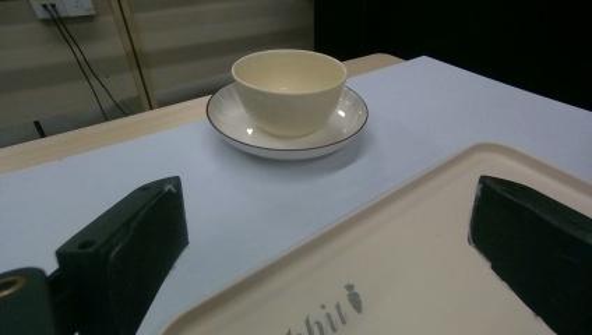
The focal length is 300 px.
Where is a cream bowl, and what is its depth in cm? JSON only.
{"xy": [288, 80], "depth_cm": 37.3}
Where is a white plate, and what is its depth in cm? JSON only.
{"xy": [229, 119], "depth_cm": 35.5}
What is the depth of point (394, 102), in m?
0.424
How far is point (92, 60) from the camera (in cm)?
119.4
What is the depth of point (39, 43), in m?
1.068
